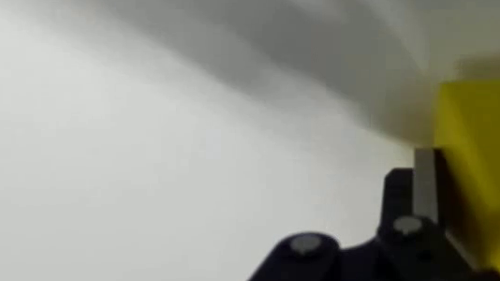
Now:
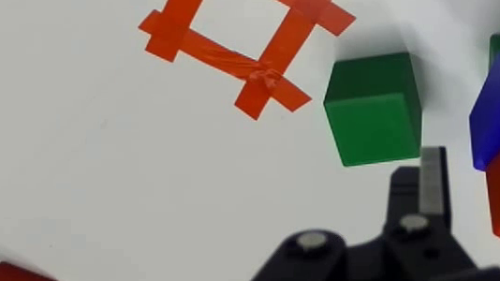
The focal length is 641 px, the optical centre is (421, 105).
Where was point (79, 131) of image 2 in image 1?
out of view
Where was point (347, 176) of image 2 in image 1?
out of view
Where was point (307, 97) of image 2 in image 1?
out of view
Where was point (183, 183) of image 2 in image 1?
out of view
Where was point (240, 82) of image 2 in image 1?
out of view
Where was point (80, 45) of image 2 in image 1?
out of view
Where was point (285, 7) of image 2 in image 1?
out of view
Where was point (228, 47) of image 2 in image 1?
out of view
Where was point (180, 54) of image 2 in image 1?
out of view
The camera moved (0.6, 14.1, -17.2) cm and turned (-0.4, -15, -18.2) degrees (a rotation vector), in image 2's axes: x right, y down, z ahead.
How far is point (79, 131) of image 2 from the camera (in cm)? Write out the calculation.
Match in image 1: out of view, so can't triangulate
Depth ~ 44.7 cm
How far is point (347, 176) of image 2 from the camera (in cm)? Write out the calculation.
Match in image 1: out of view, so can't triangulate
Depth ~ 46.5 cm
